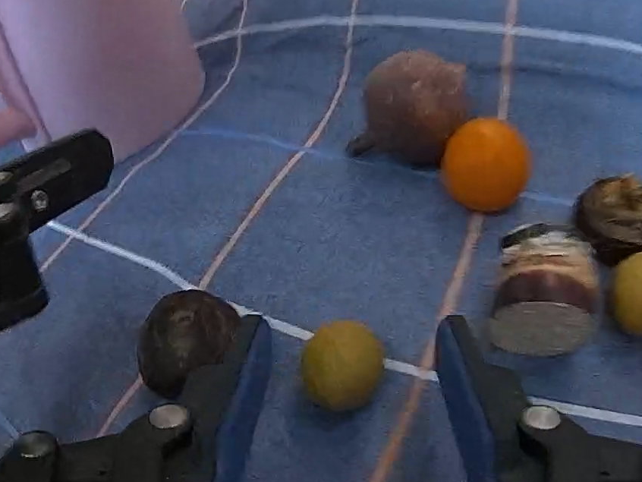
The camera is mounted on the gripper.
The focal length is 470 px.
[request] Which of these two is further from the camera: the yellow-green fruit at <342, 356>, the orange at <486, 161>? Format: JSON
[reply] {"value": "orange"}
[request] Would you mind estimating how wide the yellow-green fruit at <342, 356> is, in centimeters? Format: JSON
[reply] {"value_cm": 2.4}
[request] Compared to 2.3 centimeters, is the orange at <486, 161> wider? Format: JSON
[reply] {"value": true}
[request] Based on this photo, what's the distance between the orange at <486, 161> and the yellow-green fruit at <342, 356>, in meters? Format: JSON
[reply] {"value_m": 0.093}
